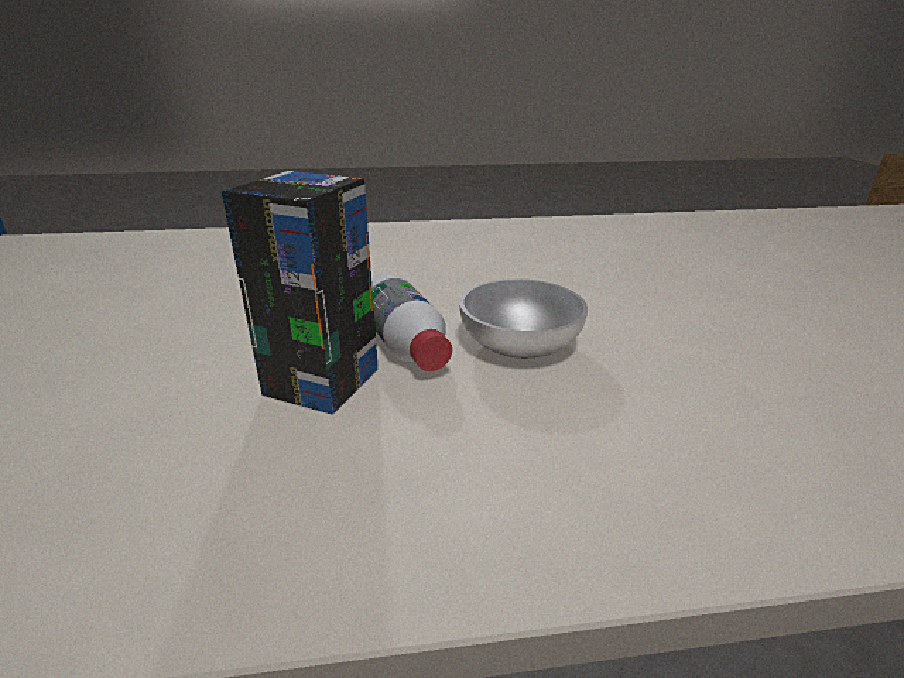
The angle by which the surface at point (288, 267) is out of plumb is 0°.
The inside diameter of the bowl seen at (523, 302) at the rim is 10 centimetres.
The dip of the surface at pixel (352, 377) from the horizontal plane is 90°.
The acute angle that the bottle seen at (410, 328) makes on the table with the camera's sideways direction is 65°.
